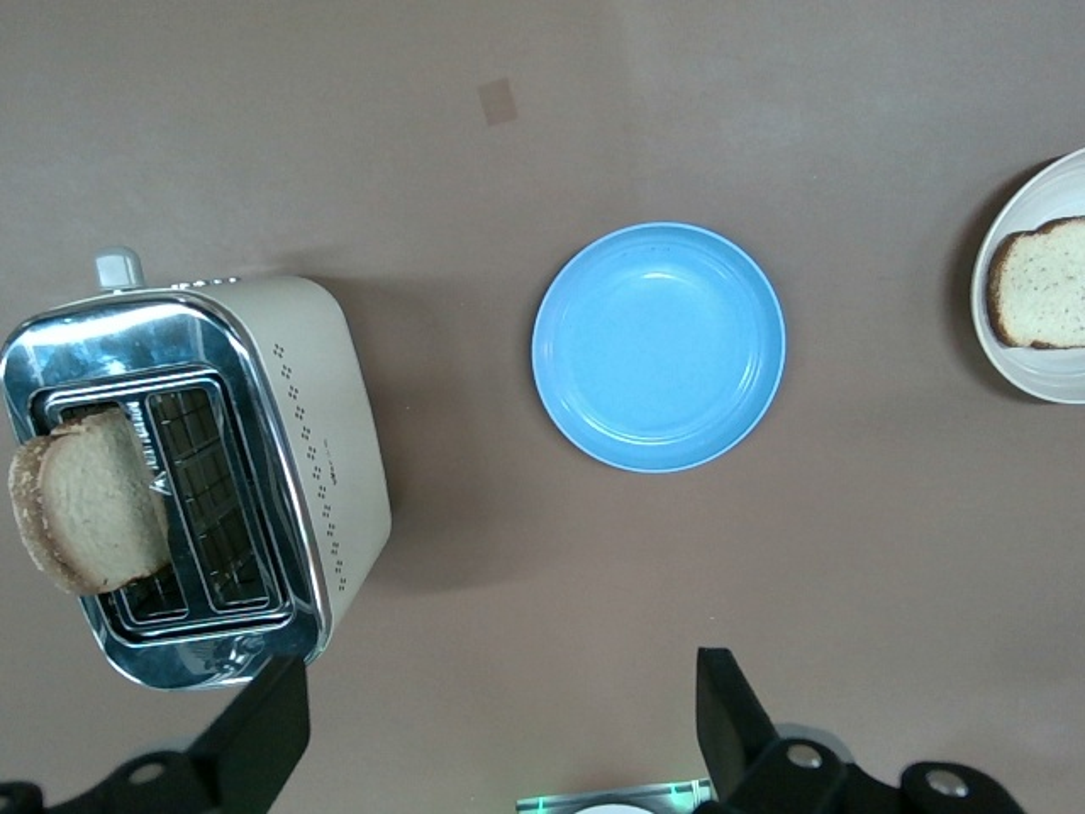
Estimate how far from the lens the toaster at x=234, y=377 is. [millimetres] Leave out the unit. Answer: 366
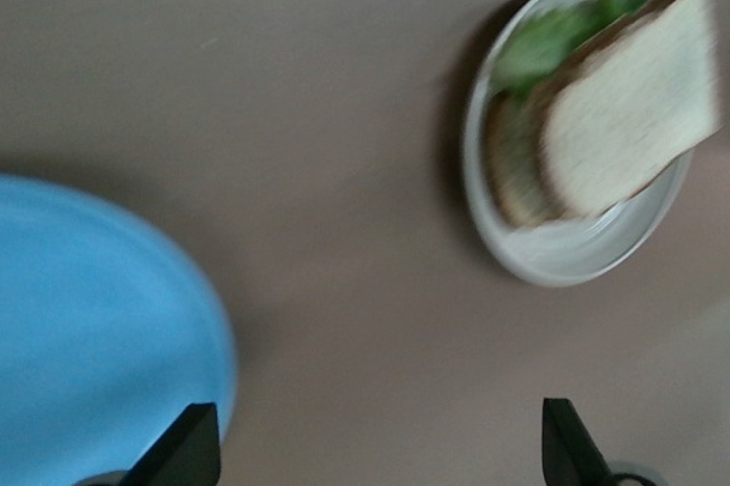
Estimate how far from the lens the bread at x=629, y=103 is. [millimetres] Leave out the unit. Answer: 316
